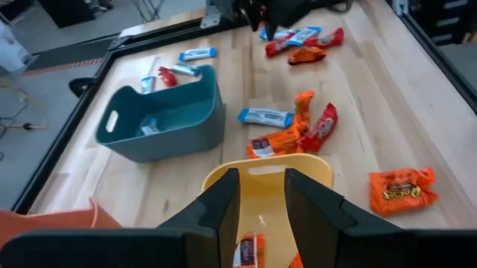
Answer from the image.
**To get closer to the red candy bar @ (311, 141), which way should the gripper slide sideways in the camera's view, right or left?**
right

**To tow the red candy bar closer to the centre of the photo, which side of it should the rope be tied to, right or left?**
left

